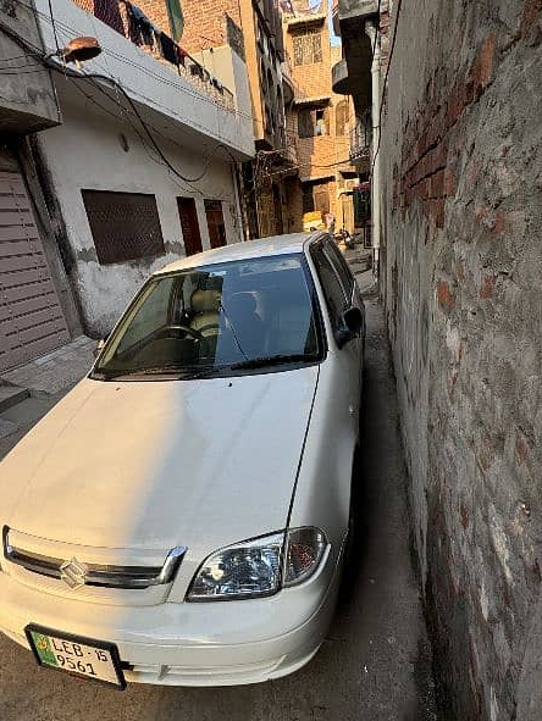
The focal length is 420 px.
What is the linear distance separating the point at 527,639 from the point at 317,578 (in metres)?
0.77

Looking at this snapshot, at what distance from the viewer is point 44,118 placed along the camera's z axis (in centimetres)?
540

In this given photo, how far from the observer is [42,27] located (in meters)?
5.48

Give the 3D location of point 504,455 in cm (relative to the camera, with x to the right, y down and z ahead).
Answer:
(51, 21, 96)

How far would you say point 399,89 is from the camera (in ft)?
11.8

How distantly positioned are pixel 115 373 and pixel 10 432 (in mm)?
2513

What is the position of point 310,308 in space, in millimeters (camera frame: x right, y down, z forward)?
(228, -309, 2631)

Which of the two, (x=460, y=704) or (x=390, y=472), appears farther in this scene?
(x=390, y=472)

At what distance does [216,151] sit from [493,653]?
13.7 meters

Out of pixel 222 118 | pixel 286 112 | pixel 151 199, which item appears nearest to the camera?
pixel 151 199

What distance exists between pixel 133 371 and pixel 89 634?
4.83 feet

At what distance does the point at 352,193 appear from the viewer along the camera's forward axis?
25435 millimetres

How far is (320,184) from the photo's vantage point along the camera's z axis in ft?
84.5

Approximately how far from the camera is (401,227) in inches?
141

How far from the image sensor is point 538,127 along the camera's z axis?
2.71ft

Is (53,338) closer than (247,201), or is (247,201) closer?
(53,338)

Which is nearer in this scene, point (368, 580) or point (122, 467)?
point (122, 467)

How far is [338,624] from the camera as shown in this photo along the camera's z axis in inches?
78.7

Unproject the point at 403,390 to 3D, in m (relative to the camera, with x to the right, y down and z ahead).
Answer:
(0.94, 0.23, 3.14)

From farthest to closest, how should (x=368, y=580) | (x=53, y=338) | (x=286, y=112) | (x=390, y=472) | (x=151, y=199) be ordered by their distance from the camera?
1. (x=286, y=112)
2. (x=151, y=199)
3. (x=53, y=338)
4. (x=390, y=472)
5. (x=368, y=580)

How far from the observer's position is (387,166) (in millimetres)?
5438

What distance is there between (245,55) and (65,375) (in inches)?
528

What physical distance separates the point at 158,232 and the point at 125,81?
116 inches
